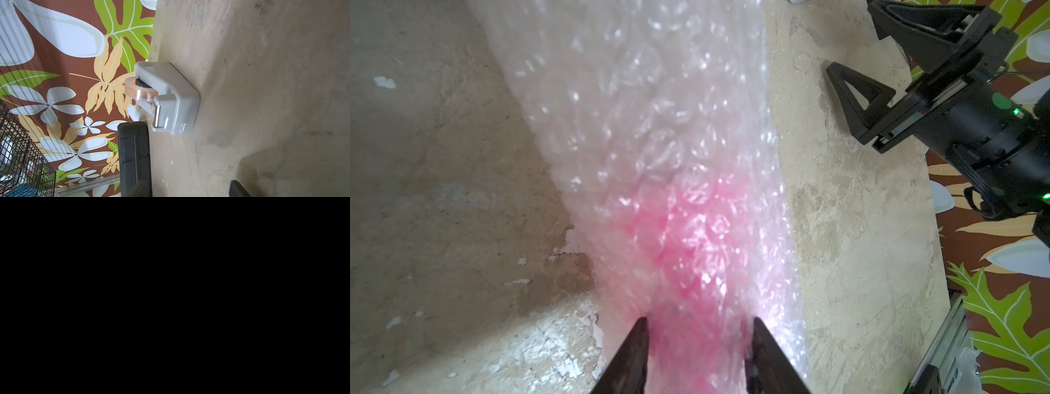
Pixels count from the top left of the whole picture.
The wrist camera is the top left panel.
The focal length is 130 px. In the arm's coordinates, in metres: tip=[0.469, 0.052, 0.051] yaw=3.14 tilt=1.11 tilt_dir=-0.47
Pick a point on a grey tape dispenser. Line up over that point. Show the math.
Grey tape dispenser: at (169, 97)
Going straight down, the gripper lands at: (226, 175)
Error right in the image ≈ -0.045 m
Error up in the image ≈ 0.063 m
Image right, in the arm's axes = (cos(yaw), sin(yaw)) = (cos(3.14), sin(3.14)) = (-1.000, 0.002)
Image up, in the arm's axes = (-sin(yaw), cos(yaw)) = (-0.002, -1.000)
Move = error right × image right + error up × image up = -0.045 × (-1.000, 0.002) + 0.063 × (-0.002, -1.000) = (0.045, -0.063) m
Goal = tip + move = (0.469, 0.052) + (0.045, -0.063) = (0.514, -0.011) m
Distance to move = √(0.045² + (-0.063)²) = 0.077 m
Lined up already (within 0.02 m)? 0.077 ≥ 0.02, so no
